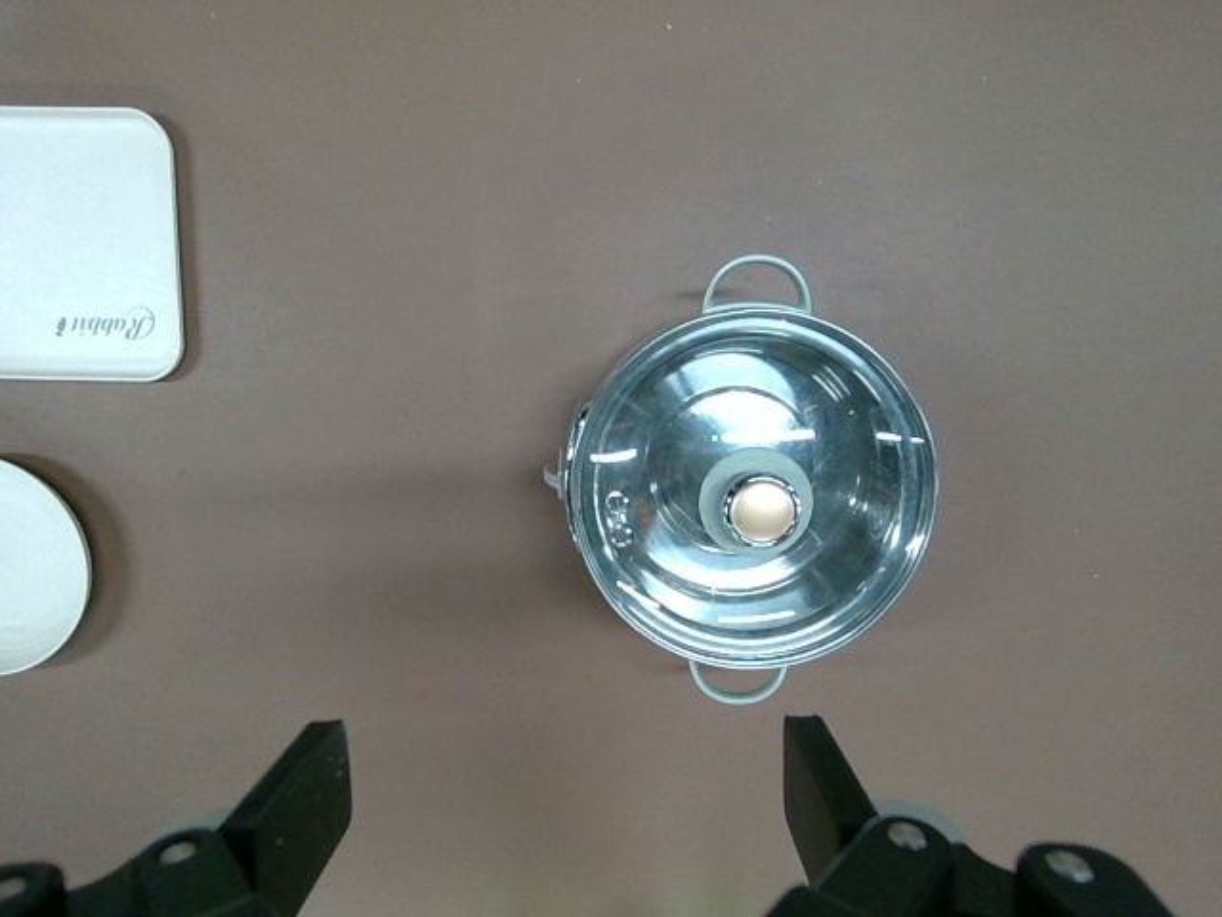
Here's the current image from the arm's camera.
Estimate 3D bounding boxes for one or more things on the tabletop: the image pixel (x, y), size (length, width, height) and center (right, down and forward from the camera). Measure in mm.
pot with glass lid: [751, 488], [281, 248, 182], [104, 38, 527] mm

